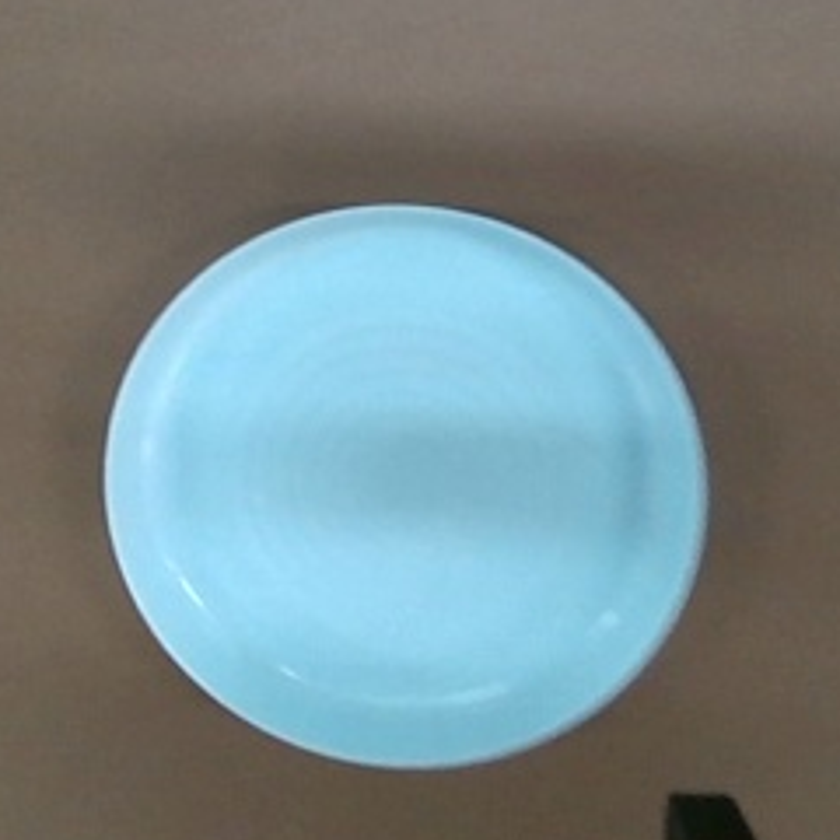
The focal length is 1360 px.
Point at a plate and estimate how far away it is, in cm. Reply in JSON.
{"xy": [411, 502], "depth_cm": 42.6}
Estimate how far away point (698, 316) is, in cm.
40.9
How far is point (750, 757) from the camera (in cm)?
44.0
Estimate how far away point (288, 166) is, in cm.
41.0
